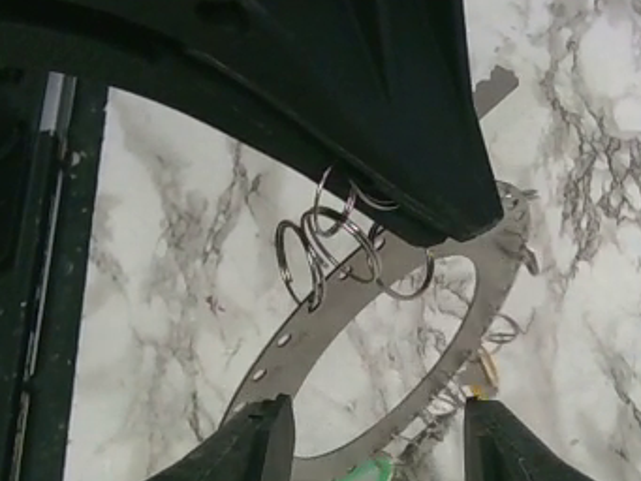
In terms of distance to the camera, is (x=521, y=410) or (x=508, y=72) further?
(x=508, y=72)

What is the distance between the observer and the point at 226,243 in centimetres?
45.7

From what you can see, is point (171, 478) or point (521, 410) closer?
point (171, 478)

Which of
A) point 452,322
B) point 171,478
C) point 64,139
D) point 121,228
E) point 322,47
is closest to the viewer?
point 171,478

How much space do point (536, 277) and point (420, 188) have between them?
280 millimetres

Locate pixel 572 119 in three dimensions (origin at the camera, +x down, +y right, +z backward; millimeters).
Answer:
(-81, 168, -486)

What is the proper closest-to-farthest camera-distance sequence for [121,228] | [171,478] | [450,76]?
[171,478] → [450,76] → [121,228]

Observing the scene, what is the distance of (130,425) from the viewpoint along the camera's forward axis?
1.298 ft

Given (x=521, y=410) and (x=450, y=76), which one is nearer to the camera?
(x=450, y=76)

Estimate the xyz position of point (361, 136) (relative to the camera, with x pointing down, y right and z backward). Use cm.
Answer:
(-2.1, 0.9, -15.3)

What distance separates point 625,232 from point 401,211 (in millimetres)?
307

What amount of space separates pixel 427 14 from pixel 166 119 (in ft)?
1.234

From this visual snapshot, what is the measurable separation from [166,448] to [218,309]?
85mm

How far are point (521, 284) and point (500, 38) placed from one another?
207 mm

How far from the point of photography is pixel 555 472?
94 mm

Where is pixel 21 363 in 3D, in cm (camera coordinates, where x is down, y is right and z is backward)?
(7.0, -16.7, -42.9)

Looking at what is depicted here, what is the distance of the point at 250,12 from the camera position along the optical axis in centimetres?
13.0

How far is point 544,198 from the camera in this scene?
17.80 inches

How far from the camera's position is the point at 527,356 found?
0.392m

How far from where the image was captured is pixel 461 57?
0.169 meters

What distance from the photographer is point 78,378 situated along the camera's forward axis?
16.33 inches

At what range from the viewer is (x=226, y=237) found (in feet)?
1.507
